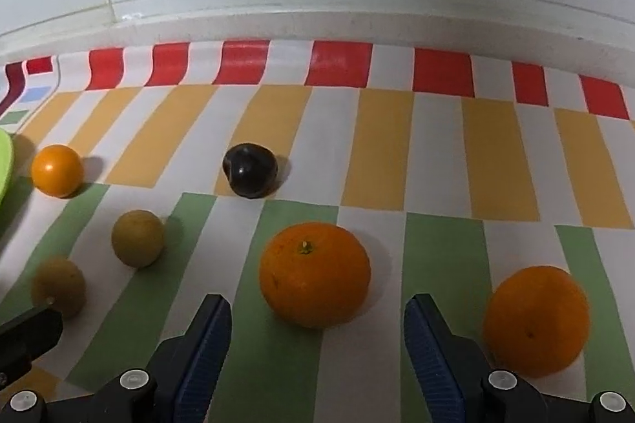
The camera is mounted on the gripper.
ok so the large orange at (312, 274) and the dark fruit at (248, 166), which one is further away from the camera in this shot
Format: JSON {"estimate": "dark fruit"}
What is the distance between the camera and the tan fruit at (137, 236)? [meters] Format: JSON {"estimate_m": 0.16}
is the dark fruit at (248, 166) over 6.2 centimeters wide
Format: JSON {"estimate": false}
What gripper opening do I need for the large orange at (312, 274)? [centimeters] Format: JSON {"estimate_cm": 4}
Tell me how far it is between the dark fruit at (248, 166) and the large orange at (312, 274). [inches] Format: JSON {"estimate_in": 3}
